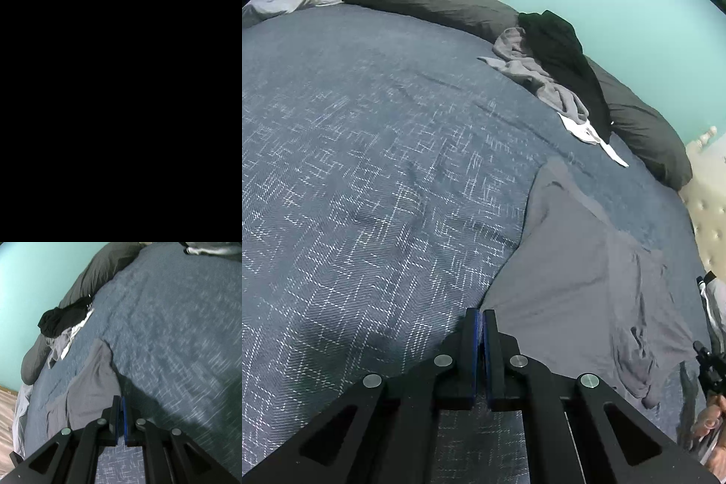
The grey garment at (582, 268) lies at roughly 0.20 metres from the camera.
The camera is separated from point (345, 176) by 0.13 metres.
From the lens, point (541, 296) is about 0.16 metres away.
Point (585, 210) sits 0.25 metres from the camera.
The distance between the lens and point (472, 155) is 0.20 metres.
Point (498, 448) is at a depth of 0.09 metres.
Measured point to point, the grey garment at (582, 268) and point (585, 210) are 0.08 metres apart.
